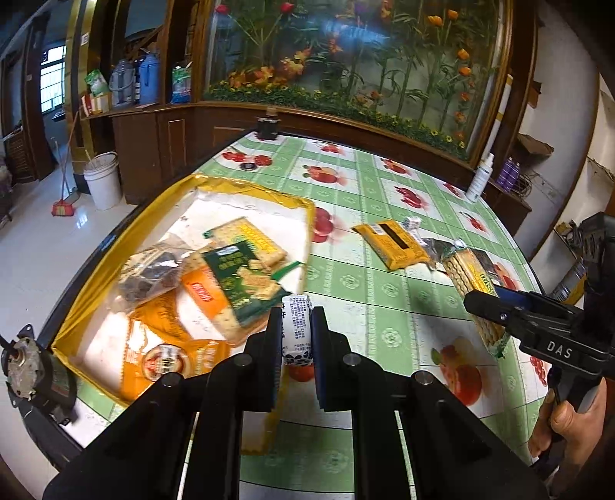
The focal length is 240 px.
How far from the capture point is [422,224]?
1.316 ft

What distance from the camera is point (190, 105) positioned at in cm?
110.6

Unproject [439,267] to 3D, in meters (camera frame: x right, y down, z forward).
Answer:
(0.211, 0.022, 0.303)

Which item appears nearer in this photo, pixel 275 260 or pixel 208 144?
pixel 275 260

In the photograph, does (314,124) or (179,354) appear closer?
(179,354)

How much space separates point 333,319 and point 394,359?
0.247 feet

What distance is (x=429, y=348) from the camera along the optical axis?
0.699 ft

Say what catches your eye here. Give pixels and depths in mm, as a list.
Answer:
- yellow box (246, 185): 317 mm
- cracker pack (467, 273): 161 mm
- small white snack (295, 327): 103 mm

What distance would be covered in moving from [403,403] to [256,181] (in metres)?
0.405

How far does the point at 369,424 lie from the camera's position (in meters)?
0.047

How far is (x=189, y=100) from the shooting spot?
3.670 ft

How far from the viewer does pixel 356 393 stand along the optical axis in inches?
2.45

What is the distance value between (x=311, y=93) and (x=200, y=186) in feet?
3.864

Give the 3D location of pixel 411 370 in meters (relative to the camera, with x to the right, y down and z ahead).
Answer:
(0.114, 0.116, 0.193)

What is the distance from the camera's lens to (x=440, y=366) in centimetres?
19.7

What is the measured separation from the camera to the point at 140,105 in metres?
1.050

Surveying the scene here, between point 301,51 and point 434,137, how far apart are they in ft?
3.063

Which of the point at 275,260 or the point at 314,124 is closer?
the point at 275,260
